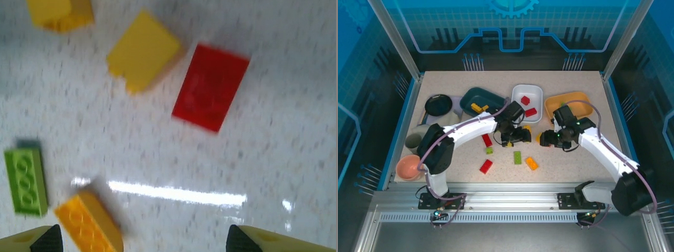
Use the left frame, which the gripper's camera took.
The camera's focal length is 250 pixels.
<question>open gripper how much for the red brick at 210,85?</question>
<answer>1.2 inches.</answer>
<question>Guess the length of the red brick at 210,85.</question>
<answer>1.8 inches.</answer>
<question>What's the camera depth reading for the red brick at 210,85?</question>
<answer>6.0 inches.</answer>
